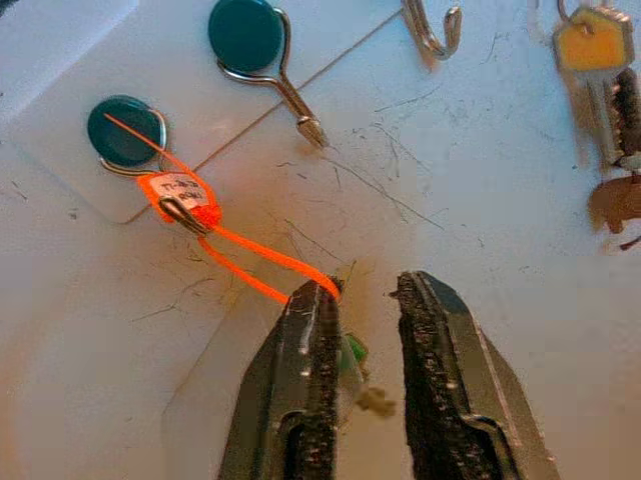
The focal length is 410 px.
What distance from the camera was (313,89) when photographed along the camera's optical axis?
4.37 inches

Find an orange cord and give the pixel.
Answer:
(258, 247)

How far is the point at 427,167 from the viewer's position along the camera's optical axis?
126mm

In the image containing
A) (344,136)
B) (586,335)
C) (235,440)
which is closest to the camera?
(235,440)

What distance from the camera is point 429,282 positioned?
0.10 metres

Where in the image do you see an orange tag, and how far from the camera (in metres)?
[180, 194], 0.105 metres

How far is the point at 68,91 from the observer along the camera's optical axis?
0.328 ft

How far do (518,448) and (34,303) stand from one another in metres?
0.13

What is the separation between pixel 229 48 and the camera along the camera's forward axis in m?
0.10

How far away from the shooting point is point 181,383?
143 mm

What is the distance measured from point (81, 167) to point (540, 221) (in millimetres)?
144

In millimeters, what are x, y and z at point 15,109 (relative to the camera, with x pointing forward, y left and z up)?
(99, 76, 32)

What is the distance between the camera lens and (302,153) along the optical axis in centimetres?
11.8

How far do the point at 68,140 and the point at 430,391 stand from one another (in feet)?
0.35

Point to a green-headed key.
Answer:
(353, 361)

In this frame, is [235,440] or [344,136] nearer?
[235,440]

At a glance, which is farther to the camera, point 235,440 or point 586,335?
point 586,335

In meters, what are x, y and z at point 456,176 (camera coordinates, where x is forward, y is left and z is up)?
(0.129, -0.042, 0.020)

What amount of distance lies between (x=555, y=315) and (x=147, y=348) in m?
0.15

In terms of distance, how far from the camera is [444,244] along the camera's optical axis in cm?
13.8
